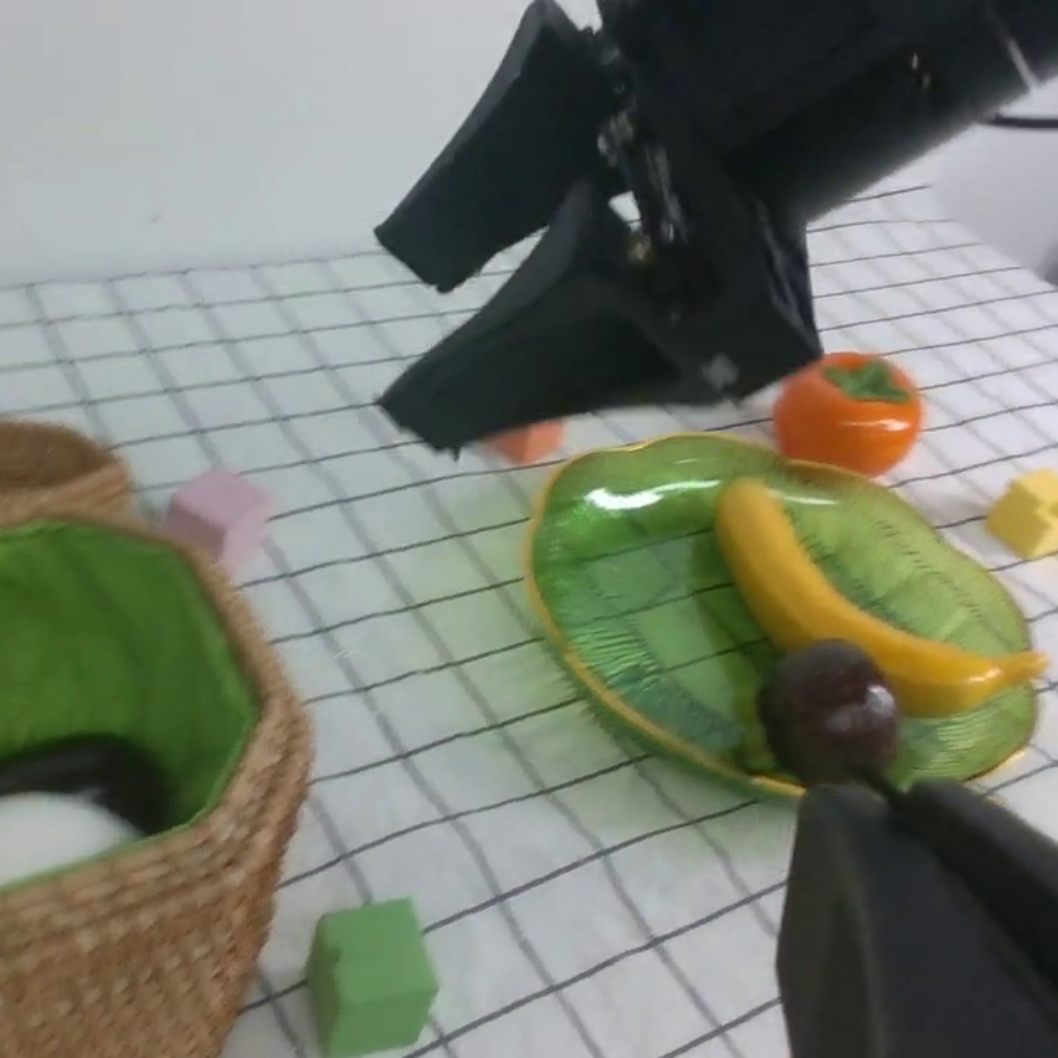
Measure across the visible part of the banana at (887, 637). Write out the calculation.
Real span ≈ 14.7 cm
Opposite edges: (715, 531), (988, 699)
Apparent span = √((988 − 715)² + (699 − 531)²) = 321 px
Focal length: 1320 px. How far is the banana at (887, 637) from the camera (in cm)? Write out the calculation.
Depth = focal length × real span / apparent span = 1320 × 14.7 / 321 = 60.4 cm
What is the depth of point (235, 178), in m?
0.815
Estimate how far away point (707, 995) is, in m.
0.497
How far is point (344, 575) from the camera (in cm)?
64.7
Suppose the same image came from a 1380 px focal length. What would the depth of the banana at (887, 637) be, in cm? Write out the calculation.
Depth = focal length × real span / apparent span = 1380 × 14.7 / 321 = 63.2 cm
